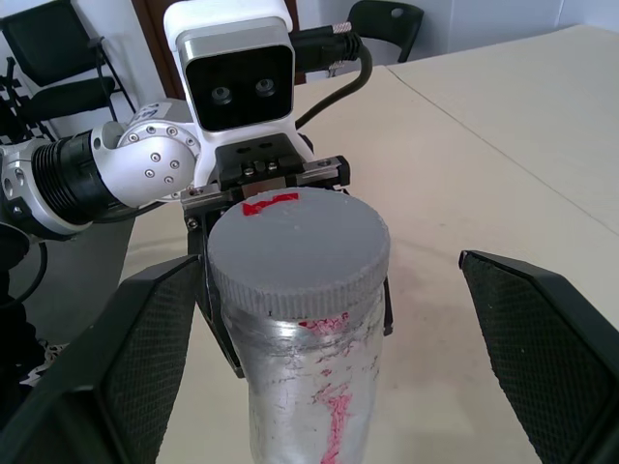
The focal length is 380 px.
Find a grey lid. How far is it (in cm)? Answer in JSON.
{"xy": [308, 256], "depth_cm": 8.9}
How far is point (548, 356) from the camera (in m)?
0.068
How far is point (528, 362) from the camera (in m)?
0.074
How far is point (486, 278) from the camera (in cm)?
9.1
